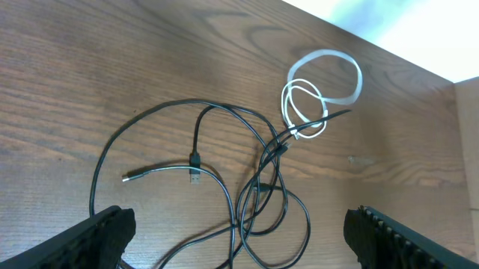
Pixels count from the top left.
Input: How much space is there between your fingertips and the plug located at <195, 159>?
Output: 266 millimetres
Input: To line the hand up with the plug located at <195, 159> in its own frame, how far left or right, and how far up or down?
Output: 66 millimetres left, 116 millimetres down
